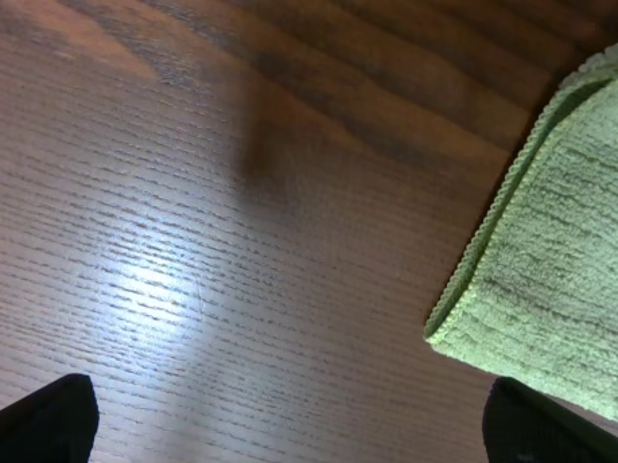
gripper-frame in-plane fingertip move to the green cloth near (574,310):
10.8 cm to the right, then 2.2 cm down.
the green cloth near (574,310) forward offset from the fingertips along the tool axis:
6.4 cm.
